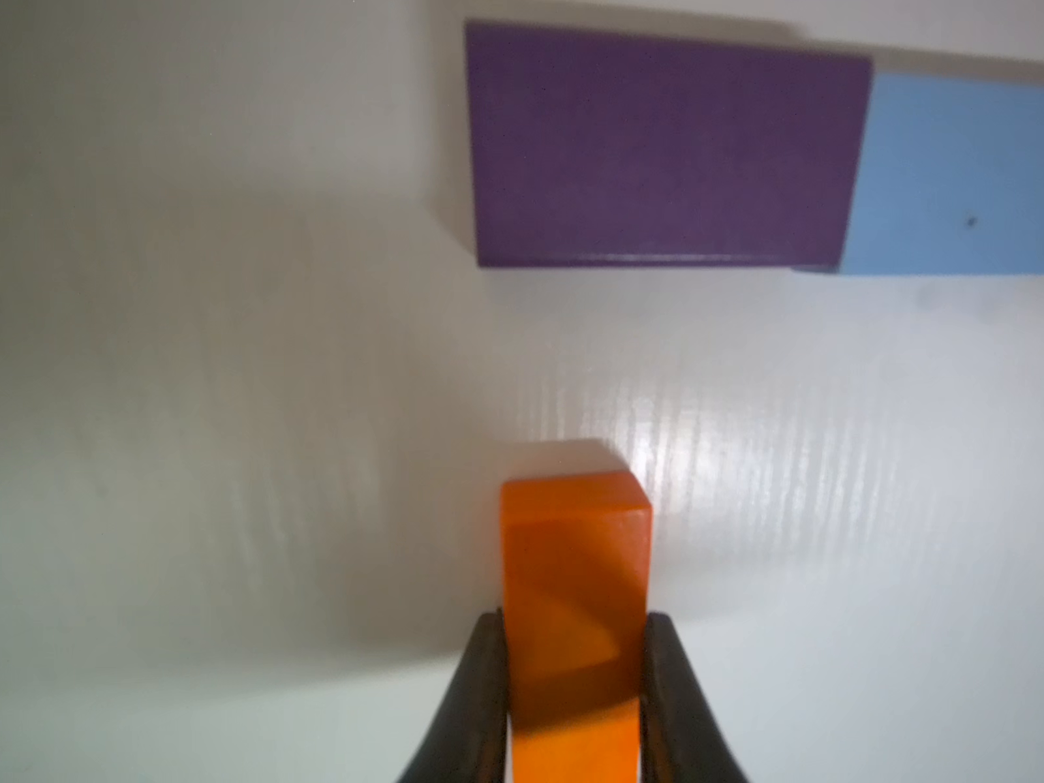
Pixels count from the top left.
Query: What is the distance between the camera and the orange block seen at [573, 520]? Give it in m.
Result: about 0.075 m
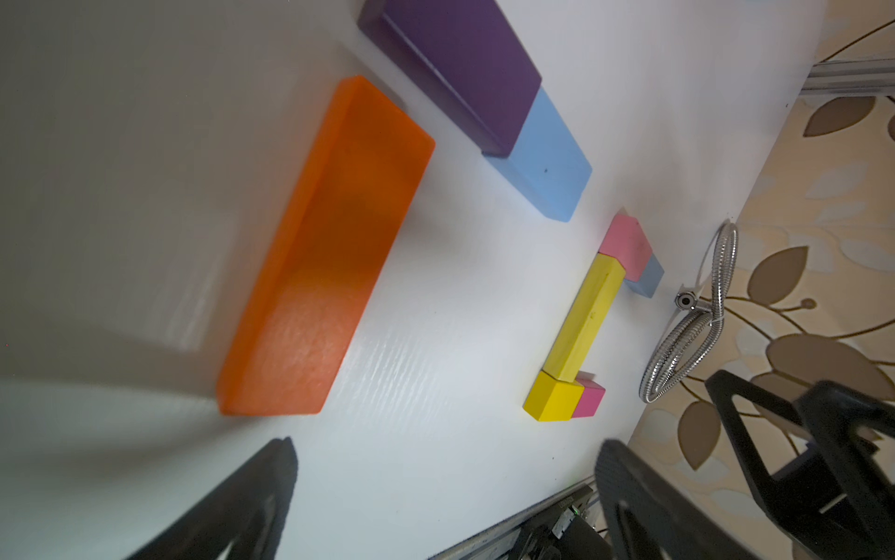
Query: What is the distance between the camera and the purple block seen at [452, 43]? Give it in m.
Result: about 0.087 m
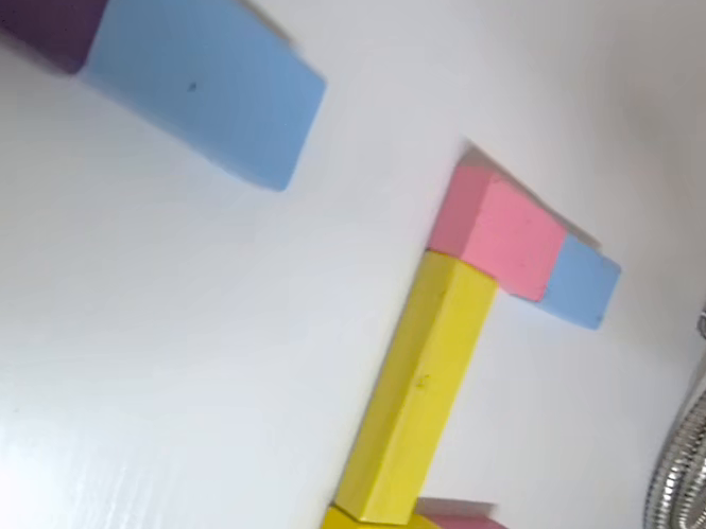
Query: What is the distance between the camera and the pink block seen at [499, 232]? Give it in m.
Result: about 0.240 m
